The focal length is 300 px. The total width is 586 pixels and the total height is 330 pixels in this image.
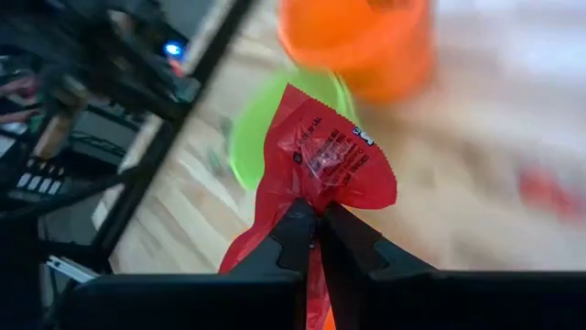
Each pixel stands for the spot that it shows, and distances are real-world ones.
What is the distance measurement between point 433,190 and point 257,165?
0.656 ft

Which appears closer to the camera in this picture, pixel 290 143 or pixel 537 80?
pixel 290 143

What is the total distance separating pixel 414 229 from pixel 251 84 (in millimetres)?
398

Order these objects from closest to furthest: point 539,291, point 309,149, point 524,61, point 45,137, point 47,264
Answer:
1. point 539,291
2. point 309,149
3. point 524,61
4. point 47,264
5. point 45,137

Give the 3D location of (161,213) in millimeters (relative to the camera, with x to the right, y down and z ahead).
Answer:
(-265, 98, 600)

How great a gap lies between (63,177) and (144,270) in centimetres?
146.9

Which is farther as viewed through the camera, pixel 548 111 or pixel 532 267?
pixel 548 111

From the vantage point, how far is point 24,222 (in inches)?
21.58

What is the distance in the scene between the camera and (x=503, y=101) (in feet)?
0.99

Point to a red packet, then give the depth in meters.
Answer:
(320, 156), 0.103 meters

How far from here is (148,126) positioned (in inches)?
30.70

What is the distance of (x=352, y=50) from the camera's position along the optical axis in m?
0.27

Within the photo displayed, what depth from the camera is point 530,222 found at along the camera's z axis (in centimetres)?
25.7

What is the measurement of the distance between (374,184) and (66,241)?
73.3 cm

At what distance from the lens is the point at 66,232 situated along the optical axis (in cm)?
64.1

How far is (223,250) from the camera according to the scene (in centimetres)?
46.1

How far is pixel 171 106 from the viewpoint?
64.3cm

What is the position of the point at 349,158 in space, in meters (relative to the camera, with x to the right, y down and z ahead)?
(0.019, -0.002, 0.100)
